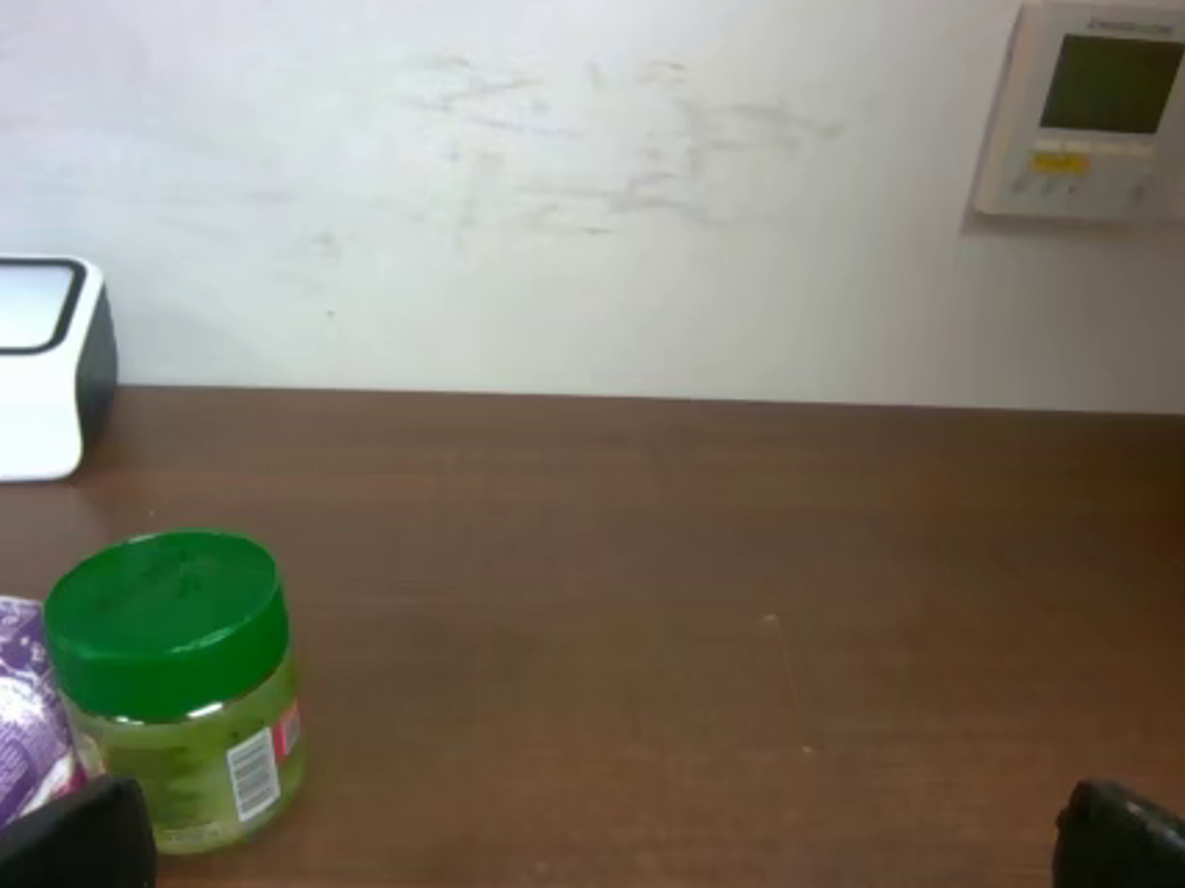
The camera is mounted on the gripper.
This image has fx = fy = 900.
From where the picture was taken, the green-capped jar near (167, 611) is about 0.259 metres away.
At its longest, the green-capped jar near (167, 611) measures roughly 0.100 metres.
